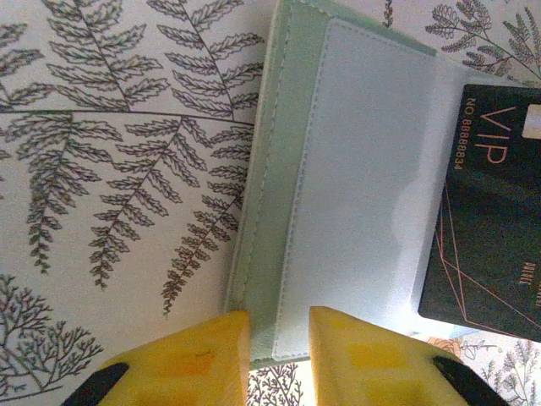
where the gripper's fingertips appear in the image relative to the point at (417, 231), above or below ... Below.
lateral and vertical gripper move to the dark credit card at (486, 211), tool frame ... Right: 2.8 in and up: 0.8 in.
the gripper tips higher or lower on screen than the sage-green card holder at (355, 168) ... Lower.
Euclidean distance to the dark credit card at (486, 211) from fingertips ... 3.2 in.
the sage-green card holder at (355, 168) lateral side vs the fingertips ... Right.
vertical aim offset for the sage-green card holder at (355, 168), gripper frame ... Up: 1.5 in.
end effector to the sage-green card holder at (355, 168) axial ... 1.1 in.
